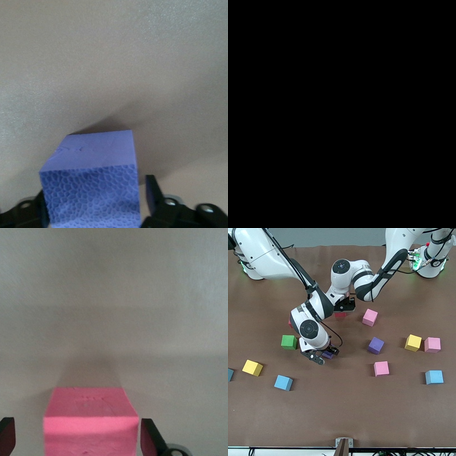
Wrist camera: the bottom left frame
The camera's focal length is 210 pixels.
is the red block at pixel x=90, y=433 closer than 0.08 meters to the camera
No.
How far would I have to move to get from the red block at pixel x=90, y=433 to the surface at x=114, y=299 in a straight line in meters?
Around 0.106 meters.
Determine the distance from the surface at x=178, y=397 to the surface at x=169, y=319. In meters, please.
Around 0.071 meters.
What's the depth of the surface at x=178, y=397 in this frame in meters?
Around 0.198 meters.
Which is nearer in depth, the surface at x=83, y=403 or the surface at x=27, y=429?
The surface at x=83, y=403.
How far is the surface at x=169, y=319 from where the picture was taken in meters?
Around 0.189 meters.
